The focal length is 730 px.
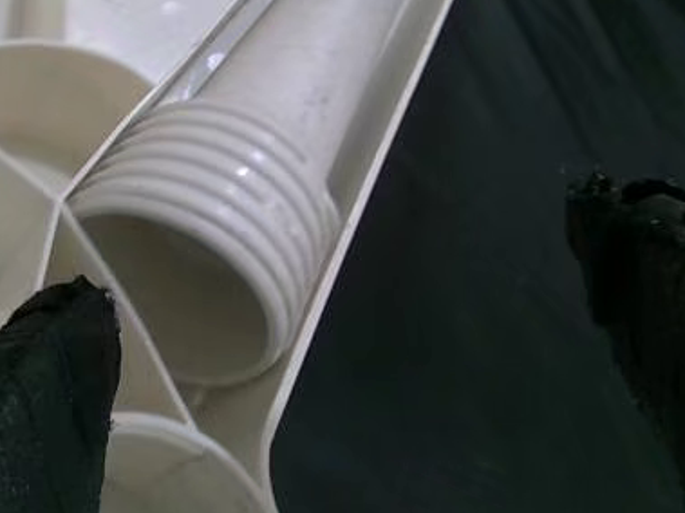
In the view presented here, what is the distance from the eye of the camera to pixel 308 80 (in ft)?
0.54

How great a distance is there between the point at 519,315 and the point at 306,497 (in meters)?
0.11

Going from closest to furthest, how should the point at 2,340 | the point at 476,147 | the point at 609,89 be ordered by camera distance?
the point at 2,340 → the point at 476,147 → the point at 609,89

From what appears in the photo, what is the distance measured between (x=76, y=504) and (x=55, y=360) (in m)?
0.02

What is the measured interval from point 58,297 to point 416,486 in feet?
0.41

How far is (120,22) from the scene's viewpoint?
0.18 m

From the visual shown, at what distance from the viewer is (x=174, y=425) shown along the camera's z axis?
112mm

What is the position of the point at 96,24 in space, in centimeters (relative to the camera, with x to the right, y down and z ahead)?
(-6.2, -5.9, 17.7)

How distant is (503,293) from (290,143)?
126 mm

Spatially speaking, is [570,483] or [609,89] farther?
[609,89]

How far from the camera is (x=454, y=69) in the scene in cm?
28.9

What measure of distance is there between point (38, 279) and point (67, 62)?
4.6 centimetres

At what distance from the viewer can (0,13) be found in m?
0.16

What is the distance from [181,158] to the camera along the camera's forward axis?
0.13 meters

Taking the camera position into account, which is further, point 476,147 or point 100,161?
point 476,147

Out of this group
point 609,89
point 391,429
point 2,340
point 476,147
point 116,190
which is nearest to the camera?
point 2,340

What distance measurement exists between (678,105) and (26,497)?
477mm

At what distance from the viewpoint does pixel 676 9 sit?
561mm

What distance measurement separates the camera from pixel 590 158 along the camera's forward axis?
0.34 meters

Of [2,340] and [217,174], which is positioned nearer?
[2,340]

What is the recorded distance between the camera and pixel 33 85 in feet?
0.44

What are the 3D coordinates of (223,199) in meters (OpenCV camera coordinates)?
(-0.021, -0.010, 0.127)

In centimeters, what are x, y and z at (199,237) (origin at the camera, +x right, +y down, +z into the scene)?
(-2.4, -0.3, 12.3)
